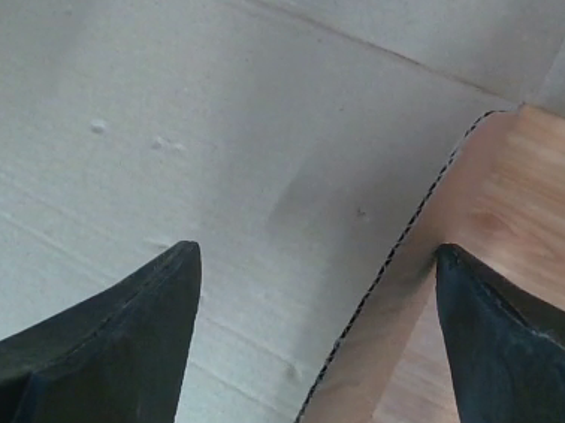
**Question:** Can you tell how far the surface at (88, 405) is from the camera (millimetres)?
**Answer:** I'd say 85 mm.

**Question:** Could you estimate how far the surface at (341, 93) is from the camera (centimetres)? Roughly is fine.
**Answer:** Approximately 18 cm.

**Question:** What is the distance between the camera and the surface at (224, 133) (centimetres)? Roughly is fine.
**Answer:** Roughly 20 cm from the viewpoint.

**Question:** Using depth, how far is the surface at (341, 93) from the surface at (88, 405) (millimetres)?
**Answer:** Close to 122 mm.

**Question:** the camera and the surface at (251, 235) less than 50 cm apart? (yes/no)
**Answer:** yes

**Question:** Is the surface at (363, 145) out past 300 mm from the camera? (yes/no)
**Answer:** no

